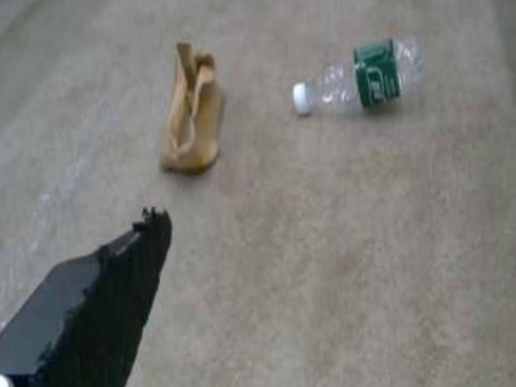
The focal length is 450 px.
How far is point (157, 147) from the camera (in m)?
0.64
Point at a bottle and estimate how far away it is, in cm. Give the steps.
Pixel: (383, 73)
Endpoints: (293, 99), (422, 60)
Size in the image = √((422 - 293)² + (99 - 60)²) = 135 px
Actual size ≈ 18.3 cm
Depth = focal length · actual size / size in the image = 450 · 18.3 / 135 = 61.0 cm
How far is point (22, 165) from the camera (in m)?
0.65
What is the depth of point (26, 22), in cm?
94.8
